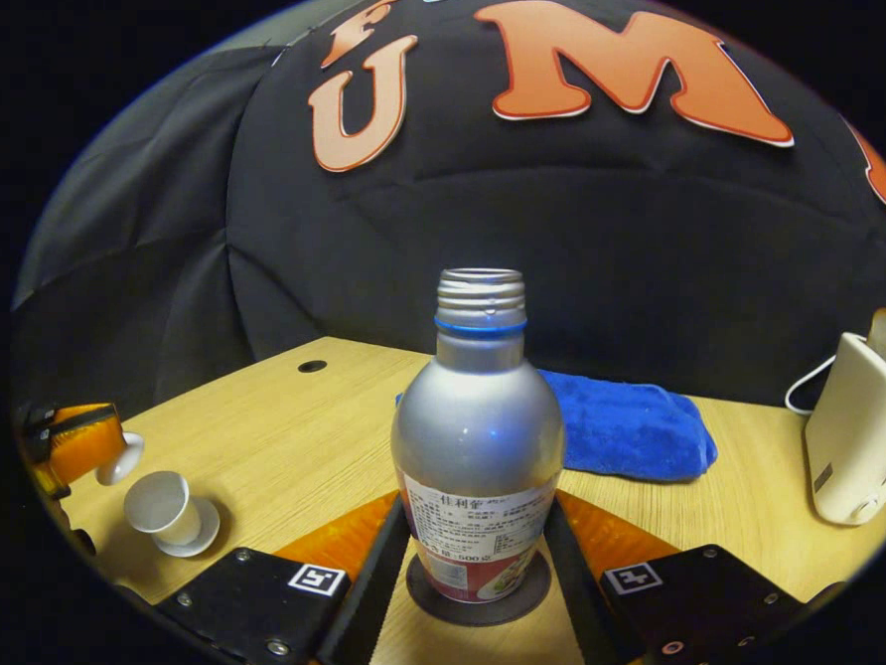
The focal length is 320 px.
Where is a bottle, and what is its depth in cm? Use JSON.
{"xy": [477, 424], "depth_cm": 8.4}
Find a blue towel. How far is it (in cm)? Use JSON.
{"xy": [636, 429], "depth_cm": 24.4}
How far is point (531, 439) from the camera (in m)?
0.087
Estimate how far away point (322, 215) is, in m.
0.454
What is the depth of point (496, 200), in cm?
31.5
